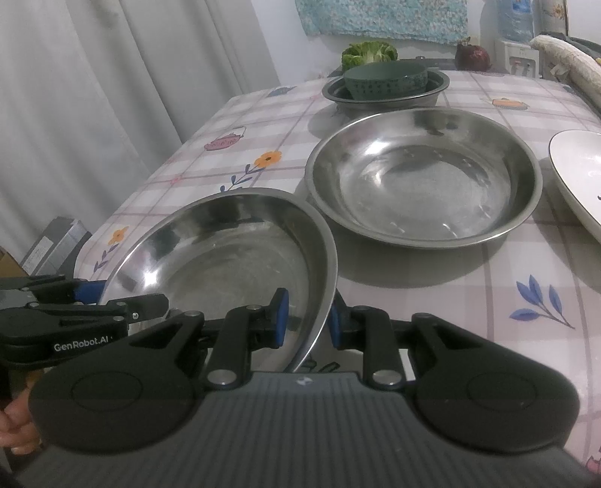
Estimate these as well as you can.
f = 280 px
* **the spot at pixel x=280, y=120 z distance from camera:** 0.43 m
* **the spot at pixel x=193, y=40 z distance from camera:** 1.28 m
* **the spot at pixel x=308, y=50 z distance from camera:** 1.91 m
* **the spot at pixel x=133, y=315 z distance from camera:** 0.15 m
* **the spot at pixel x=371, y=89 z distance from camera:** 0.30 m
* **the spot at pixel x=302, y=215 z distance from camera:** 0.18 m
